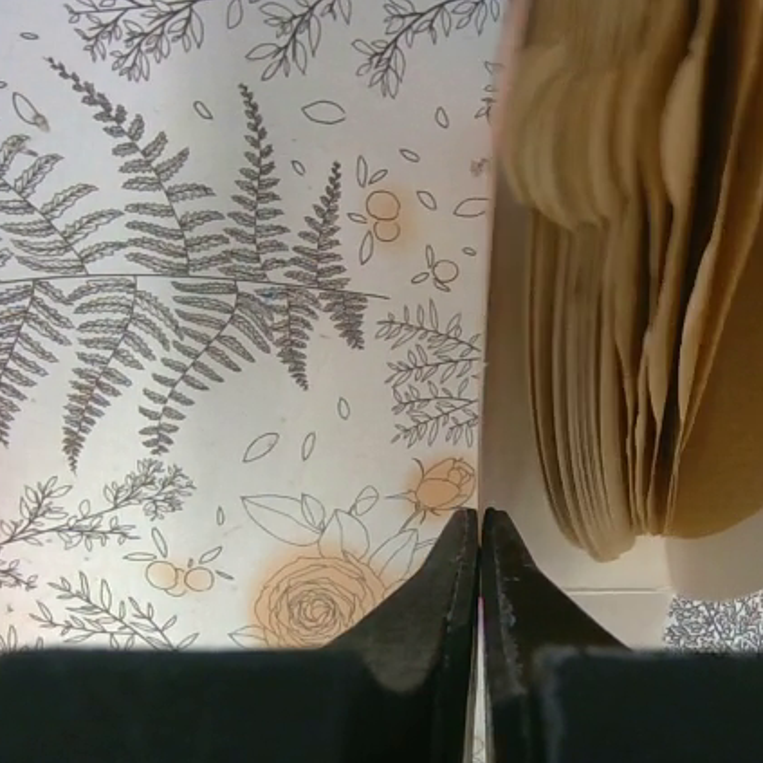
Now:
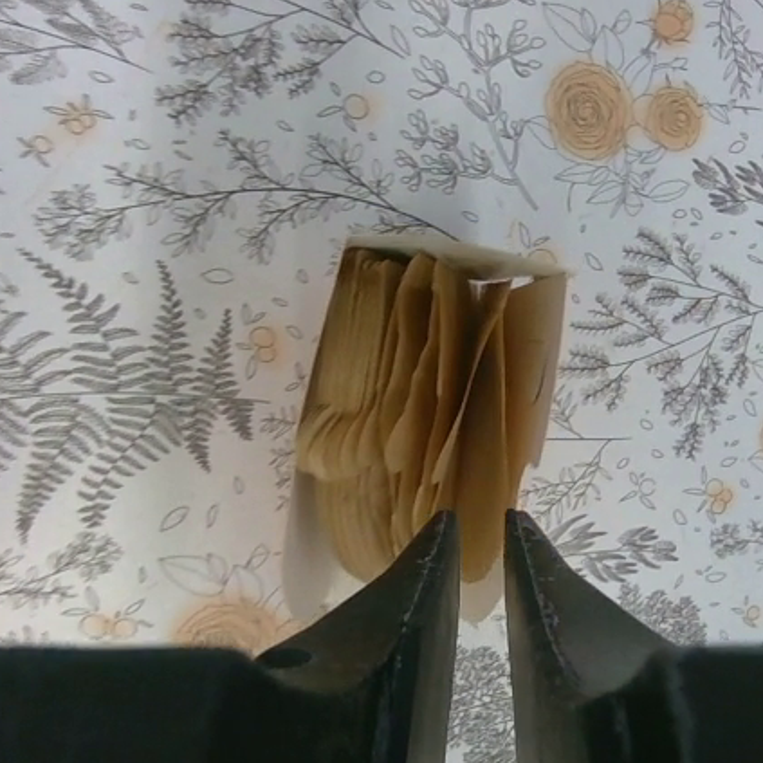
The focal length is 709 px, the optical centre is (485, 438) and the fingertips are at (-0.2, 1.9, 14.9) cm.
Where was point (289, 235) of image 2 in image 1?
[426, 53]
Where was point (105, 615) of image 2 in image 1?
[175, 563]
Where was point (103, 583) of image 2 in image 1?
[172, 524]
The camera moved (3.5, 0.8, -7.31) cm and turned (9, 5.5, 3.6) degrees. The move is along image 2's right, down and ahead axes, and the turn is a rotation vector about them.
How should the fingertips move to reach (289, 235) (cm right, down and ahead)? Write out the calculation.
Same point in image 1: (426, 53)
Lens distortion: small
Corrected for the turn = (426, 53) rotated by (-9, -5.5, -3.6) degrees = (344, 189)
Disparity in x = 344 - 289 = 55 px
Pixels from centre = 344 - 485 = -141 px
Depth = (focal length * move right - pixels from centre * move ahead) / disparity = (709 * 3.5 - (-141) * (-7.31)) / 55 = (2481.5 - 1030.71) / 55 = 1450.79 / 55 = 26.4 cm
Right of the camera = (x - centre x) * depth / focal length = (289 - 485) * 26.4 / 709 = -7.3 cm
Down from the camera = (y - centre y) * depth / focal length = (235 - 438) * 26.4 / 709 = -7.6 cm
From the fingertips = (right, down, depth) - fingertips = (-7.3, -7.6, 26.4) - (-0.2, 1.9, 14.9) = (-7.1, -9.5, 11.5) cm
If I closed now, would that point be between the fingertips? no
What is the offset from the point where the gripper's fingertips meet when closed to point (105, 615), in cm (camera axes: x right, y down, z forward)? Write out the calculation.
Same point in image 1: (175, 563)
Lens distortion: small
Corrected for the turn = (175, 563) rotated by (-9, -5.5, -3.6) degrees = (87, 715)
Disparity in y = 715 - 615 = 100 px
Pixels from centre = 715 - 438 = 277 px
Depth = (focal length * move down - pixels from centre * move ahead) / disparity = (709 * 0.8 - 277 * (-7.31)) / 100 = (567.2 - (-2024.87)) / 100 = 2592.07 / 100 = 25.9 cm
Right of the camera = (x - centre x) * depth / focal length = (105 - 485) * 25.9 / 709 = -13.9 cm
Down from the camera = (y - centre y) * depth / focal length = (615 - 438) * 25.9 / 709 = 6.5 cm
From the fingertips = (right, down, depth) - fingertips = (-13.9, 6.5, 25.9) - (-0.2, 1.9, 14.9) = (-13.7, 4.6, 11.0) cm
If I closed now, would that point be between the fingertips? no
